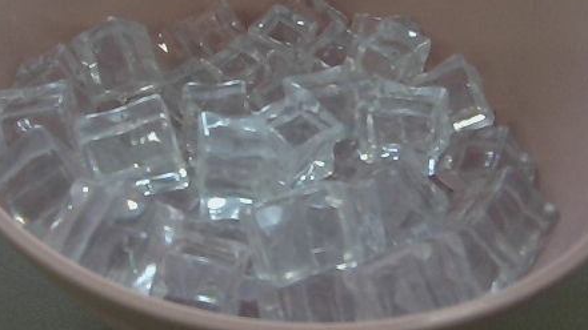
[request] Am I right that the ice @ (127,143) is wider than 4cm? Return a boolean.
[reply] false
